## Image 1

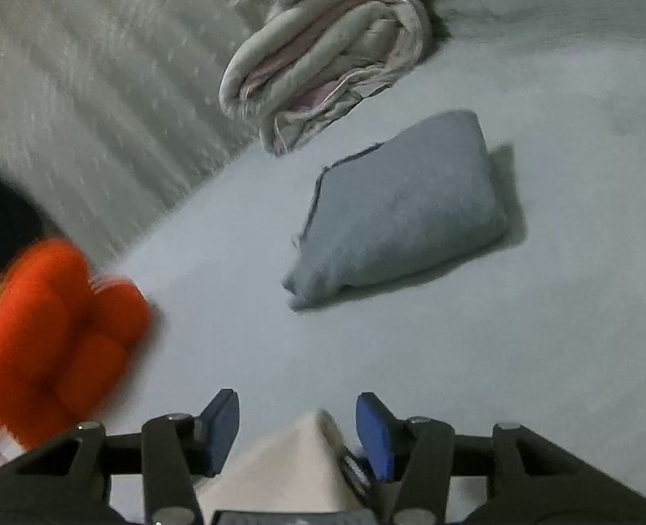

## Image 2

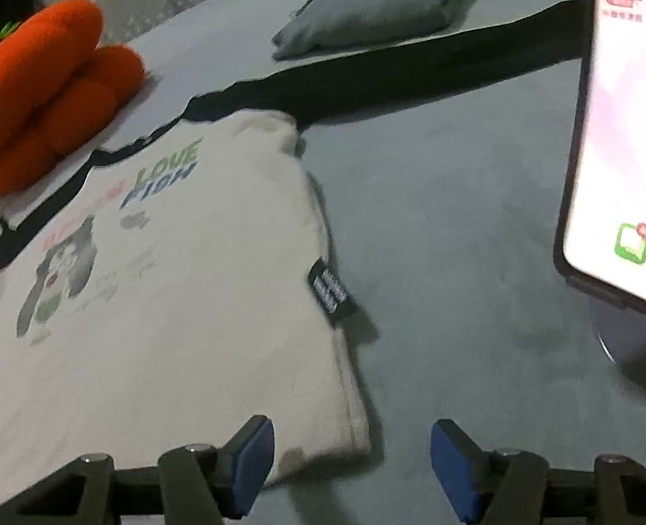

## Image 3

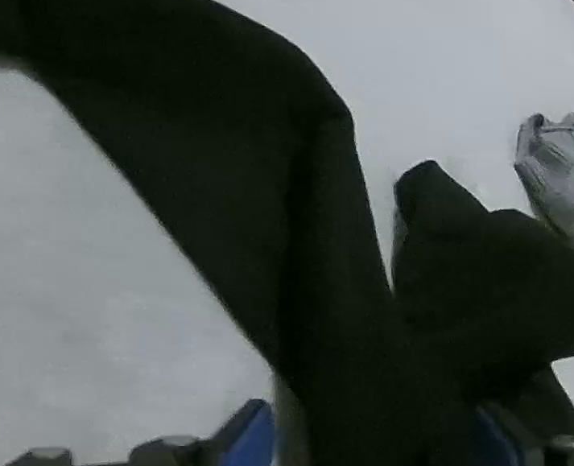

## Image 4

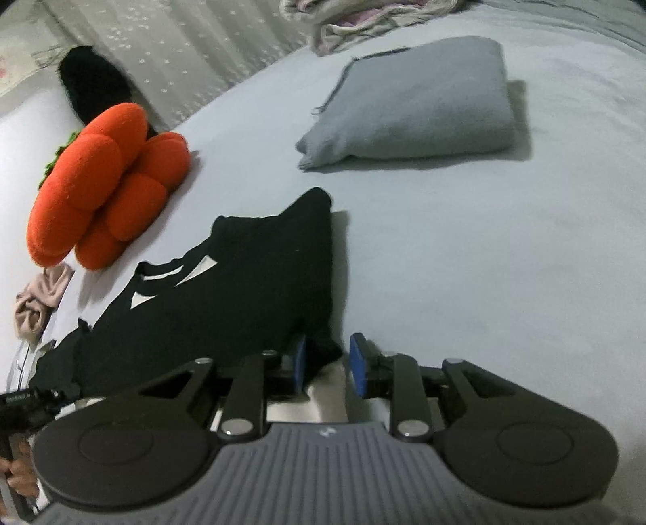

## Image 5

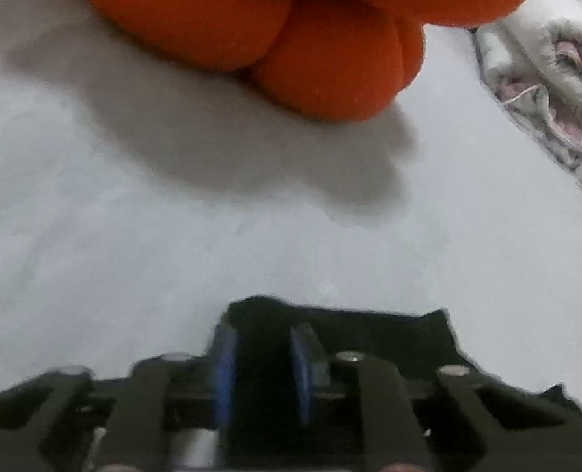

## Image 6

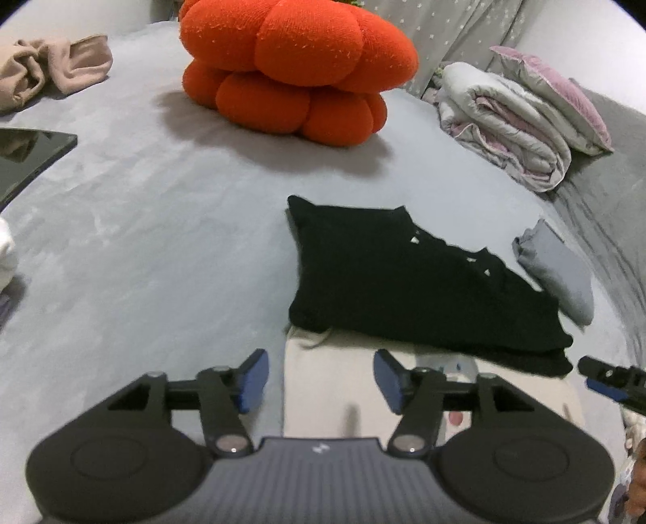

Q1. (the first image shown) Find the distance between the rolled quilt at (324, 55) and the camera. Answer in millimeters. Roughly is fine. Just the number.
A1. 822

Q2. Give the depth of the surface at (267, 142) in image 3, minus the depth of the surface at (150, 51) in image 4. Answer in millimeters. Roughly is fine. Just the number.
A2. -1397

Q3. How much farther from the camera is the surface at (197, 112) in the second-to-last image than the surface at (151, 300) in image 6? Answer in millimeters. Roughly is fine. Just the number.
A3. 83

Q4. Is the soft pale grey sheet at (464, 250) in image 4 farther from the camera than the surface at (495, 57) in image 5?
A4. no

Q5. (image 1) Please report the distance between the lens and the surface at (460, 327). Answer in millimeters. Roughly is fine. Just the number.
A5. 251

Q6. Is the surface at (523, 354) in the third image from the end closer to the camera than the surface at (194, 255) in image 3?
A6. yes

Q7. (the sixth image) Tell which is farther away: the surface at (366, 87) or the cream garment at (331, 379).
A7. surface at (366, 87)

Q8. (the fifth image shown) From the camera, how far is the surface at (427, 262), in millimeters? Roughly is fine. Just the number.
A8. 316

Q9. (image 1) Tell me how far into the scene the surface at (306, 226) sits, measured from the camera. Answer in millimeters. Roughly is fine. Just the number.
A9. 414

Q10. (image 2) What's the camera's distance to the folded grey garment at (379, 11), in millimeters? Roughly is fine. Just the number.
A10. 419

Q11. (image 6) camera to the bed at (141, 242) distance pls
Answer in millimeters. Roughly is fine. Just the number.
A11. 206

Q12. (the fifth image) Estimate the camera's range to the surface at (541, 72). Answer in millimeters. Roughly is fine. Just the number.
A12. 776

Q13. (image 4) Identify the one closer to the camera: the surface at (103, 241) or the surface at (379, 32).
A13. surface at (103, 241)

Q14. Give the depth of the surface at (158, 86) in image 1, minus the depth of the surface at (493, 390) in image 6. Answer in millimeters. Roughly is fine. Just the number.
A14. 1986

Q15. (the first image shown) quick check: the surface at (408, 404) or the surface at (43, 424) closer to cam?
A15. surface at (408, 404)

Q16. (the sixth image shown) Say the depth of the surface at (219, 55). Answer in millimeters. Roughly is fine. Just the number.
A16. 258

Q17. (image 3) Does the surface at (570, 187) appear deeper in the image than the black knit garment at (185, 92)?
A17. yes

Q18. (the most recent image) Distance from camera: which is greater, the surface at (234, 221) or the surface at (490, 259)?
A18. surface at (490, 259)

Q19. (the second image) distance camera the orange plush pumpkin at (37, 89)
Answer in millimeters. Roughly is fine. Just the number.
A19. 567

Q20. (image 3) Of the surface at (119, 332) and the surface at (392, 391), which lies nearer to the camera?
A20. surface at (119, 332)

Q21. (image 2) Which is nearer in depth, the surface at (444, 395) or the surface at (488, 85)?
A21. surface at (444, 395)

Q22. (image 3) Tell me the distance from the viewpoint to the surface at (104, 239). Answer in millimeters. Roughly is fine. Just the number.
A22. 145

